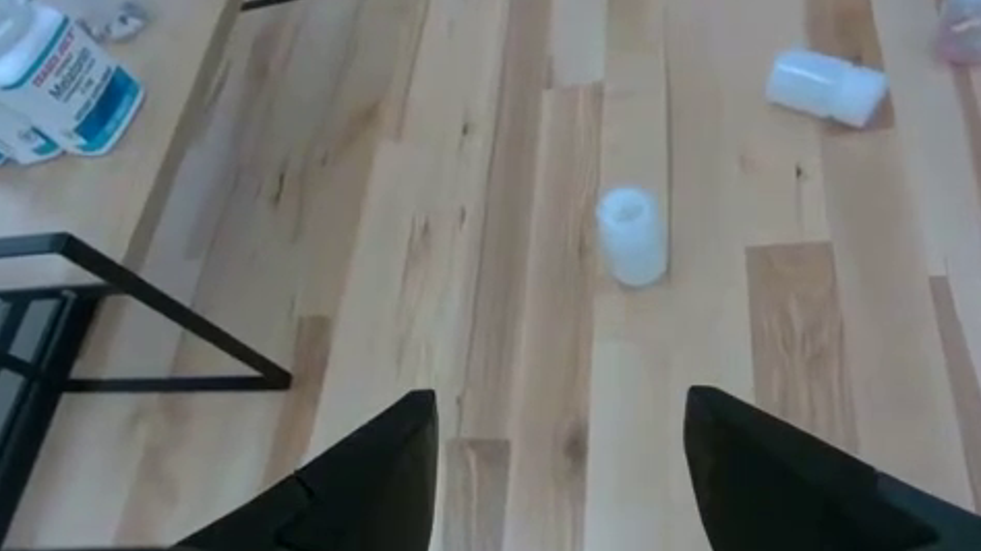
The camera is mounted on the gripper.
Operator check: the white bottle at (44, 69) left or right of TCP?
Answer:
left
How far do the arm's fingertips sit from the translucent bottle at (977, 5)? No need to be exact. Write numbers in words.
Answer:
forty-one centimetres
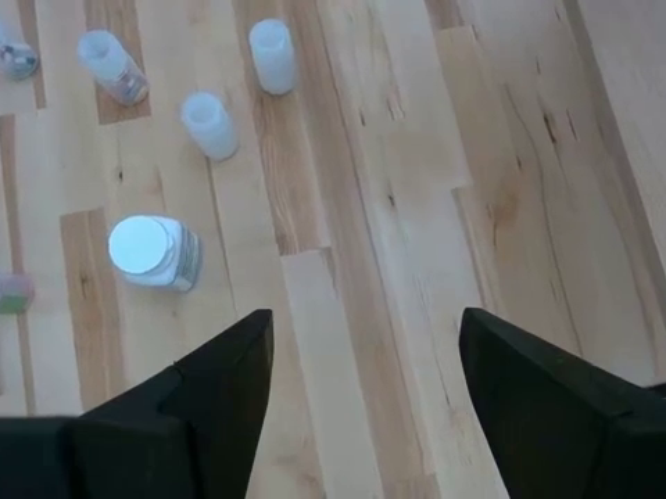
Operator check: the white labelled bottle at (104, 56) left or right of TCP?
Answer:
left
